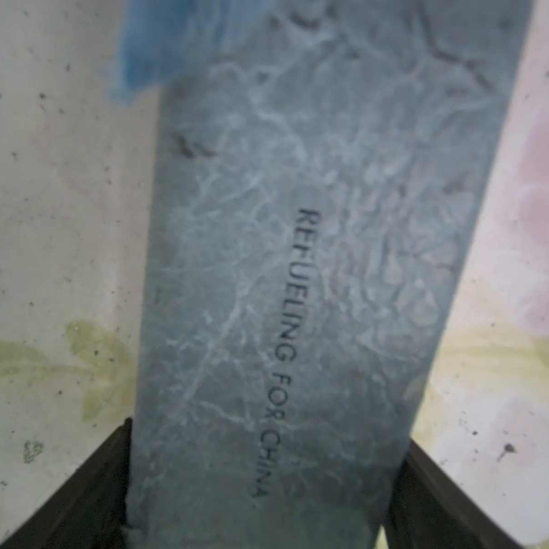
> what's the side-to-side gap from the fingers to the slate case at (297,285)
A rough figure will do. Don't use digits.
Right by nine millimetres.
